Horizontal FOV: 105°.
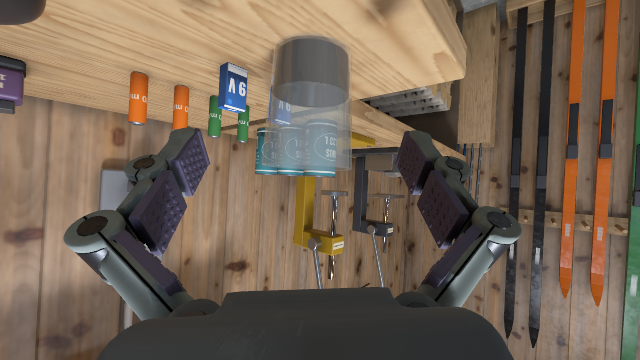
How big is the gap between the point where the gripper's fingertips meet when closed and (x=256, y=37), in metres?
0.143

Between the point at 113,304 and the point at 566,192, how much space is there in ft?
5.968

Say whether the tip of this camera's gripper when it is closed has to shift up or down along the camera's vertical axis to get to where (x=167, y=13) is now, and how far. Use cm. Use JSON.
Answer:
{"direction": "up", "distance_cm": 11.0}

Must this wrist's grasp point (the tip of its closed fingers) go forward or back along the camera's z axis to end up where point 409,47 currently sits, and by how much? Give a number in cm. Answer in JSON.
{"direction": "forward", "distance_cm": 8.5}

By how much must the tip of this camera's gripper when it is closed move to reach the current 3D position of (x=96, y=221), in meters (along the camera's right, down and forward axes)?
(-0.062, 0.032, -0.060)

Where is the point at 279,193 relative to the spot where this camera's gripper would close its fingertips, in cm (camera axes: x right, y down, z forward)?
(-13.5, 6.7, 74.8)

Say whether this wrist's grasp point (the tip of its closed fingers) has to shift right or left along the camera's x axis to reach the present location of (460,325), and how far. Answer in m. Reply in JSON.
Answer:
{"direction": "right", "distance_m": 0.035}

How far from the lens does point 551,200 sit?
1.315 metres

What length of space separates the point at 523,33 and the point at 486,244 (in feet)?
5.986

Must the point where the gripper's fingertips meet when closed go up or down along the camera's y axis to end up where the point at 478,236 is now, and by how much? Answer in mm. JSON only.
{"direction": "down", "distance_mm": 38}

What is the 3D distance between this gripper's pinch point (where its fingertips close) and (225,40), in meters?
0.160

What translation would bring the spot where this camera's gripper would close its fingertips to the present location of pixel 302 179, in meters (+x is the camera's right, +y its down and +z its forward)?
(-0.043, 0.017, 0.596)

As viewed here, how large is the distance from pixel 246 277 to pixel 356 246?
2.143 ft

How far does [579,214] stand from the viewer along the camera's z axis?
4.022 feet

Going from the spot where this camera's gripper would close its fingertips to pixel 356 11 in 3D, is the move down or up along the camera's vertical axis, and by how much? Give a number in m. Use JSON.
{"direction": "up", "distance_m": 0.103}

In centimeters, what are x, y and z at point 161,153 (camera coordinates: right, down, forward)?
(-6.9, -1.2, 10.9)

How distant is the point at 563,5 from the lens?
4.265 ft

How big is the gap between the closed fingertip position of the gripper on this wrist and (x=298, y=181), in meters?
0.610

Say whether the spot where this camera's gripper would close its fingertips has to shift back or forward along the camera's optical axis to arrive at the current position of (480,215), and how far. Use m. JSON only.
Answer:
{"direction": "back", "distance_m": 0.050}

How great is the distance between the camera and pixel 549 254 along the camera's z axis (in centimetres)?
131.2
